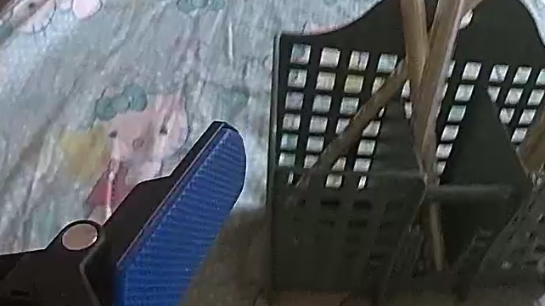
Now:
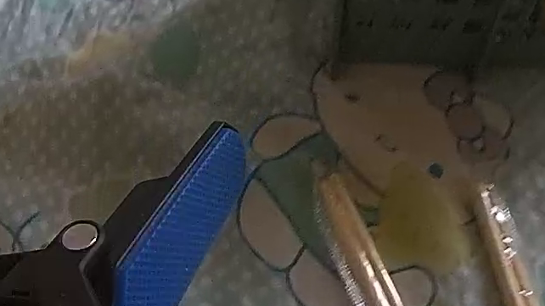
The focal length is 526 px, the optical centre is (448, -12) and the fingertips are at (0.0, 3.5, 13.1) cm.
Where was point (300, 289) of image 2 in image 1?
out of view
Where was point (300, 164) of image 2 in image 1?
out of view
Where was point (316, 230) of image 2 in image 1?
out of view
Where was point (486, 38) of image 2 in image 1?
[384, 272]
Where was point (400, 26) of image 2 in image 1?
[317, 263]
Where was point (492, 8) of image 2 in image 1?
[388, 250]
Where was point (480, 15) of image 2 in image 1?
[379, 252]
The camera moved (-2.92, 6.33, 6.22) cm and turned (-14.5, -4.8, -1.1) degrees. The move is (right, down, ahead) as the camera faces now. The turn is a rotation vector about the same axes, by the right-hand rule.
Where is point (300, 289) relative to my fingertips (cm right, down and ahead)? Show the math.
In image 1: out of view, so can't triangulate
Depth by eye ≈ 13.6 cm
Right of the camera ≈ -4.5 cm
Down from the camera ≈ 9.2 cm
Offset = (right, down, depth) − fingertips = (-4.5, 9.2, 13.6) − (0.0, 3.5, 13.1) = (-4.5, 5.7, 0.5) cm
Would the fingertips close on that exact spot? no
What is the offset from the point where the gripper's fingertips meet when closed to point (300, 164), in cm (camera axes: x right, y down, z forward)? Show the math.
In image 1: out of view, so can't triangulate
Depth by eye ≈ 16.7 cm
Right of the camera ≈ -5.0 cm
Down from the camera ≈ 6.0 cm
Offset = (right, down, depth) − fingertips = (-5.0, 6.0, 16.7) − (0.0, 3.5, 13.1) = (-5.0, 2.5, 3.6) cm
Would the fingertips close on that exact spot? no
